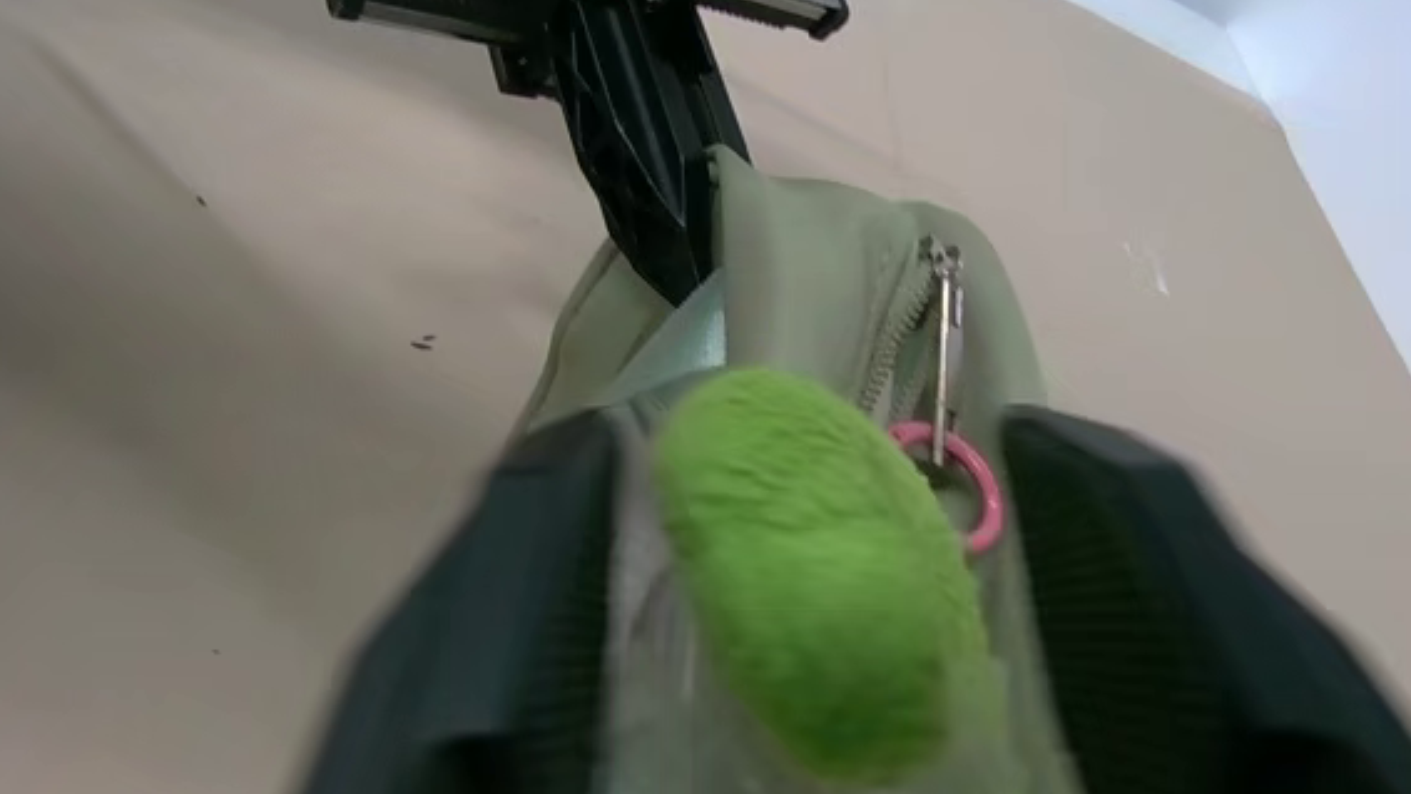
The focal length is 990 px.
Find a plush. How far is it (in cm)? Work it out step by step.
Pixel: (817, 566)
Edges: (711, 378), (926, 762)
Size in pixels = sqrt((926 - 711)^2 + (762 - 378)^2) = 440 px
Physical size: about 4.0 cm
Depth = focal length * physical size / size in pixels = 990 * 4.0 / 440 = 9.0 cm
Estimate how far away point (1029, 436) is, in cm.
9.4
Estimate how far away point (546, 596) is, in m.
0.07
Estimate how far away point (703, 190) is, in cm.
19.1
